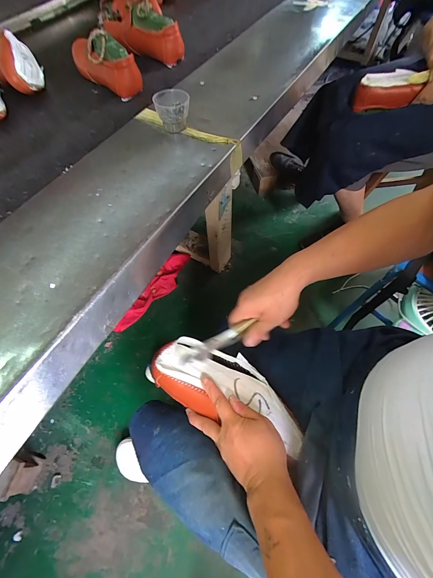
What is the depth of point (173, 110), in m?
0.475
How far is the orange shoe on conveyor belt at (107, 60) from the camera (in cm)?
65.1
